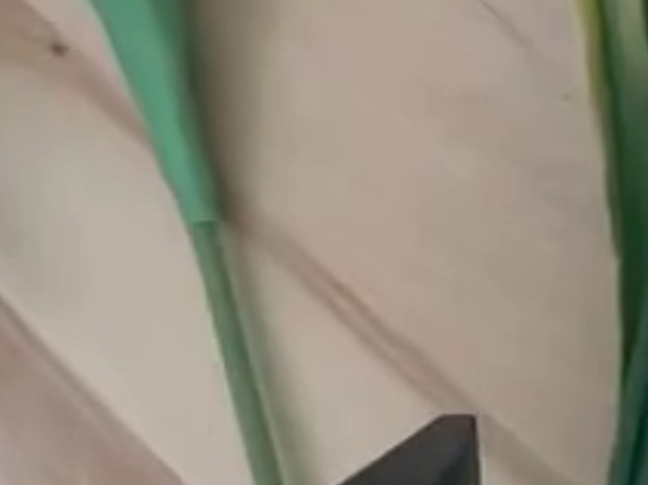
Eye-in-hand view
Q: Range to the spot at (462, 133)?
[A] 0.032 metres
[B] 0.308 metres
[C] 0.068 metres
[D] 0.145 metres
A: D
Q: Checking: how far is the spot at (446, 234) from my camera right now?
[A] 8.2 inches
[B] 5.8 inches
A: B
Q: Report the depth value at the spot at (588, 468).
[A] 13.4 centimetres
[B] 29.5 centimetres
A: A
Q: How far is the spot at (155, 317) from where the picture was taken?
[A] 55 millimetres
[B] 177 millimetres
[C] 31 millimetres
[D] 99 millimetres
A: B
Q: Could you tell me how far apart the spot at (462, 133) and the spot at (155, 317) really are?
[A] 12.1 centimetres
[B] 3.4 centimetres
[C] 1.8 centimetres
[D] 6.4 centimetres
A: D
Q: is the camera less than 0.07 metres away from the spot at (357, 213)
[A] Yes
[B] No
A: B
